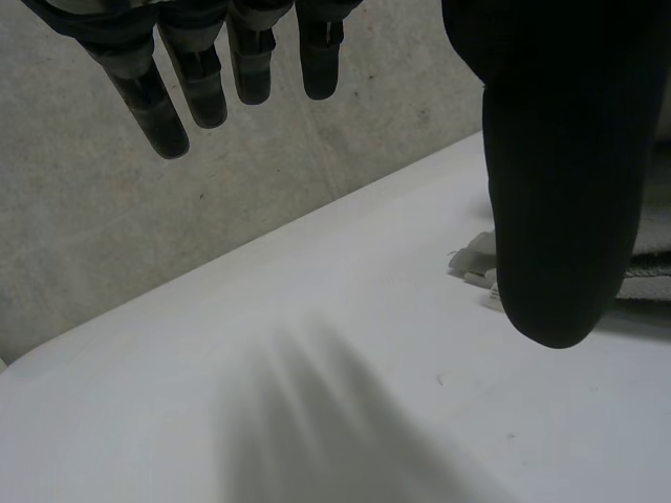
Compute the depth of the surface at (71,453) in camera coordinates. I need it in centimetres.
30.6 cm.

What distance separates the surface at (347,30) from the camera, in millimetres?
Maybe 677 mm.

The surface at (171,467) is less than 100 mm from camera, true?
no

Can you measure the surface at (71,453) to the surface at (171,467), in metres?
I get 0.118 m.

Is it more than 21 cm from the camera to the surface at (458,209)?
yes

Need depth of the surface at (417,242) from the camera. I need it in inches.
It's roughly 16.6 in from the lens.

